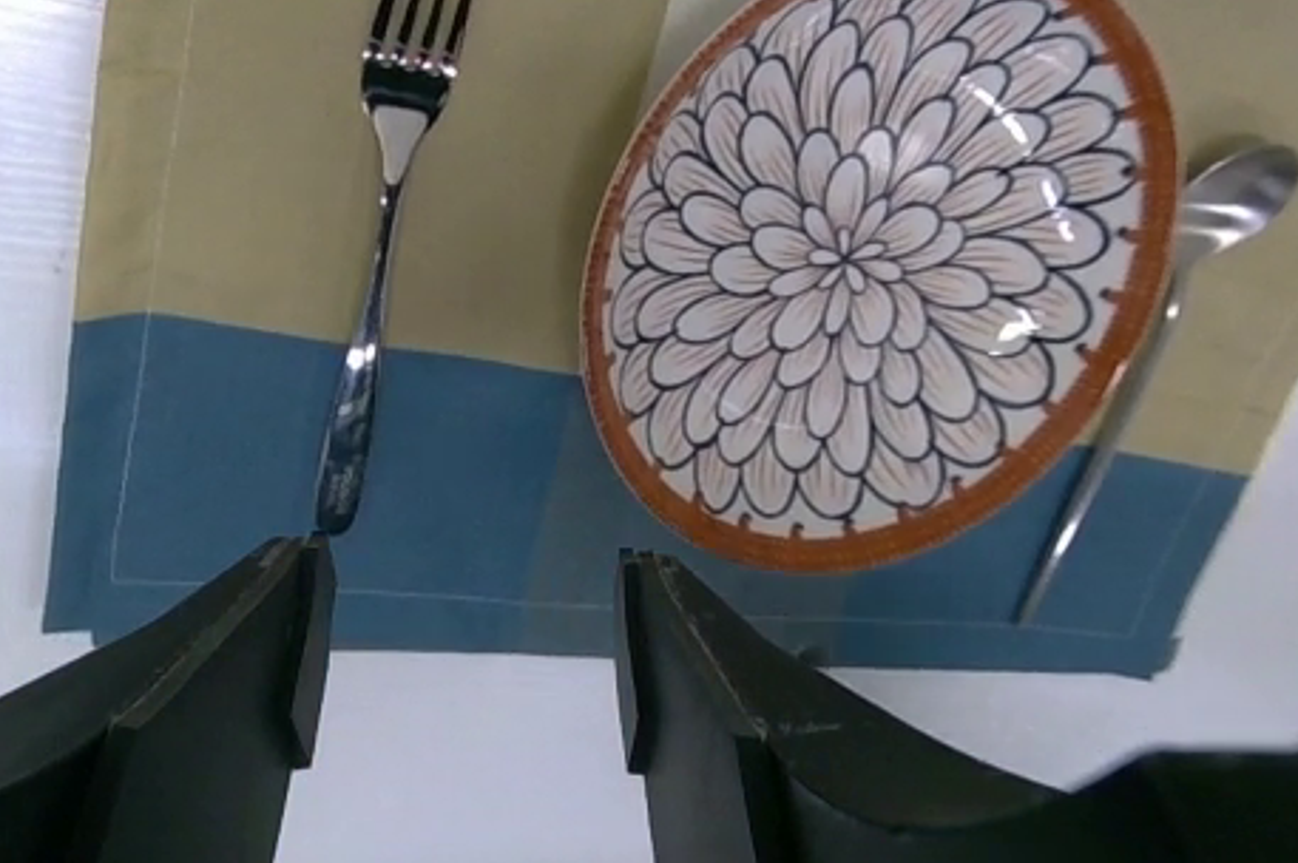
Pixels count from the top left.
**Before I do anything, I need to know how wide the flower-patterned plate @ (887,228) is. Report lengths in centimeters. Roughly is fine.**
About 20cm.

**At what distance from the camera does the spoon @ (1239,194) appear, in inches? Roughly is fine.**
About 15in.

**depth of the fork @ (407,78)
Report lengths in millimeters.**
About 311mm.

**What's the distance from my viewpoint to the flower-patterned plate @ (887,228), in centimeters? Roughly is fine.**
About 37cm.

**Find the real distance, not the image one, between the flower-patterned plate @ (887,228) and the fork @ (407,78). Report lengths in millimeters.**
About 168mm.

